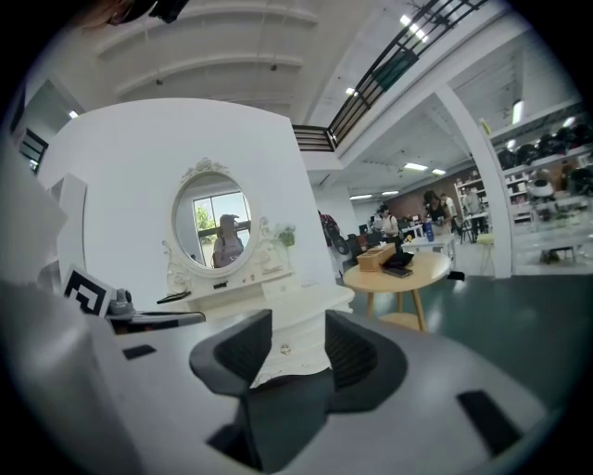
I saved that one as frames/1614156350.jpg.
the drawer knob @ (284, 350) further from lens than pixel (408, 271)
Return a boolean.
False

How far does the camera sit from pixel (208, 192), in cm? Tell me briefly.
74.0 cm from the camera.

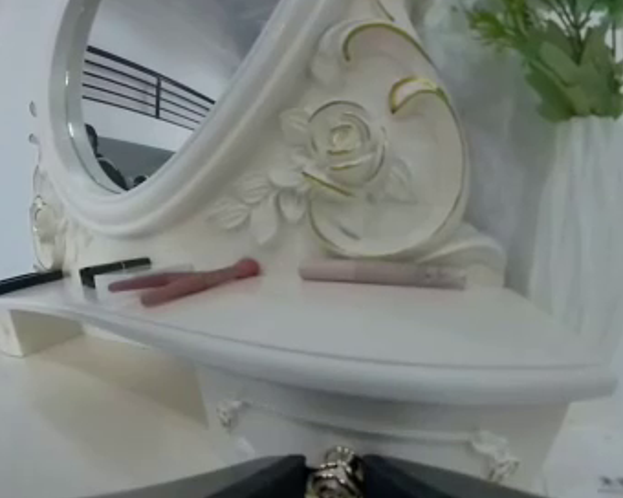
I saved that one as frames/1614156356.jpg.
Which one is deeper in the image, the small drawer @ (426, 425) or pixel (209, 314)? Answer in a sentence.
Pixel (209, 314) lies farther out.

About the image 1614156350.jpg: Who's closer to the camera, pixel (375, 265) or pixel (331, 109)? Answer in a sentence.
That would be pixel (375, 265).

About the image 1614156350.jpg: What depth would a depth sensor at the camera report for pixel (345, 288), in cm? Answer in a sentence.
The camera is 51.1 cm from pixel (345, 288).

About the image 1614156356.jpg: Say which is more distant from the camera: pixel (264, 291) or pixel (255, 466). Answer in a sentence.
It's pixel (264, 291).

